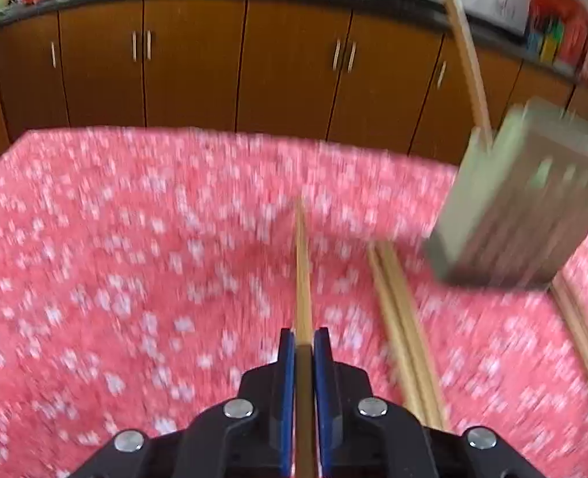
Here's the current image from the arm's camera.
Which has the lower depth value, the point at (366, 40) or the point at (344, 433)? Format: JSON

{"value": "point at (344, 433)"}

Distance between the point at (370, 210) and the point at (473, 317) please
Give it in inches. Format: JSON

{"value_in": 5.2}

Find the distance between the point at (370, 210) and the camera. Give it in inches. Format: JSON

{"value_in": 12.4}

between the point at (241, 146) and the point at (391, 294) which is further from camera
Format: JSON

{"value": "point at (241, 146)"}

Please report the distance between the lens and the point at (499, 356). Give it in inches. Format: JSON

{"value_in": 8.3}

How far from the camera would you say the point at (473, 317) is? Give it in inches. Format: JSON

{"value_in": 9.3}

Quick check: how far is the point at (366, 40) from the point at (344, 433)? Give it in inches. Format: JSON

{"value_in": 54.2}

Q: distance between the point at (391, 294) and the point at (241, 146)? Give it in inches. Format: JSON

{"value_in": 8.8}

